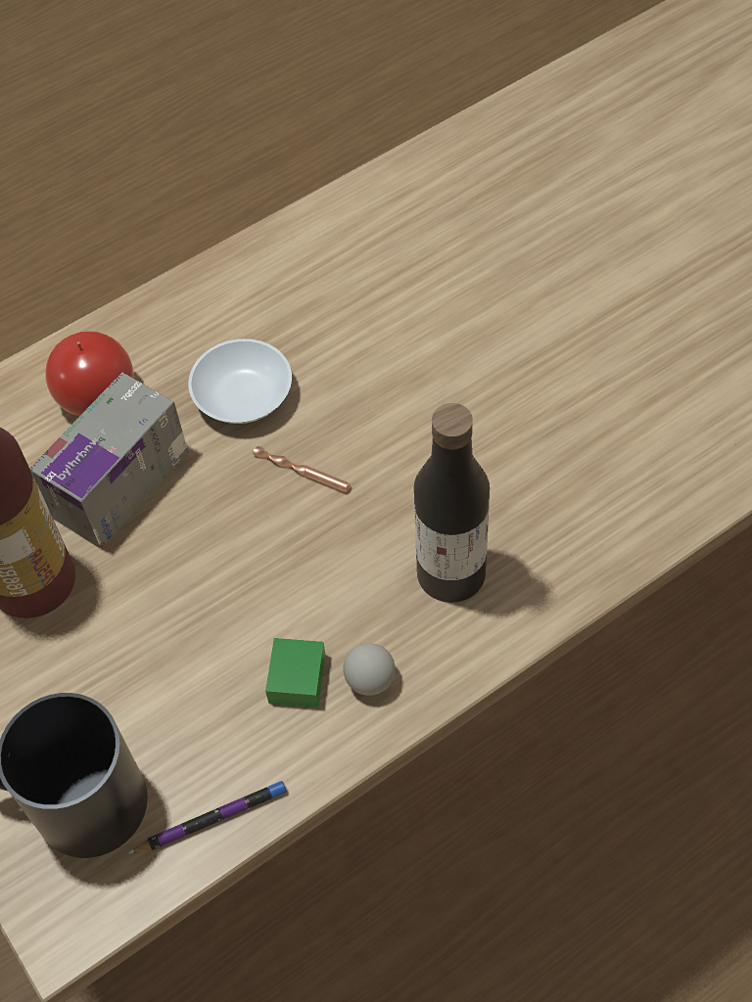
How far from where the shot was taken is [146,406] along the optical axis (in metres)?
1.234

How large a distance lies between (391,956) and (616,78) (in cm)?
111.3

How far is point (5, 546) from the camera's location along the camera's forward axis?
3.669 ft

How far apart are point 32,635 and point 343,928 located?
2.643 ft

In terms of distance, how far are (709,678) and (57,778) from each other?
1.131 metres

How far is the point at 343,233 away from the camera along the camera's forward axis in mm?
1440

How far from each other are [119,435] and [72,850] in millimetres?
352

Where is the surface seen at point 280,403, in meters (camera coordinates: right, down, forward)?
(-0.088, -0.090, 1.296)

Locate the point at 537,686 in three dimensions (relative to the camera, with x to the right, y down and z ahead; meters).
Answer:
(0.229, 0.264, 2.003)

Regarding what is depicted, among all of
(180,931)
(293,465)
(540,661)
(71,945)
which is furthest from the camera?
(180,931)

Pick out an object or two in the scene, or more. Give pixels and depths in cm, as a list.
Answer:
- bottle (451, 511): 108.8 cm
- pen (211, 817): 110.8 cm

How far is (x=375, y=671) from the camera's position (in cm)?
113.6

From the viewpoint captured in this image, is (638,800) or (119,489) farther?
(638,800)

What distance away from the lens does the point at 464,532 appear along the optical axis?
1.113 m

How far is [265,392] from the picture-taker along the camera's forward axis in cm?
133.2

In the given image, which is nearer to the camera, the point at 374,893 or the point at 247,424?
the point at 247,424

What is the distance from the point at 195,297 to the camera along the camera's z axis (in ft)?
4.601

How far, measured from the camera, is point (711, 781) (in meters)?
1.919
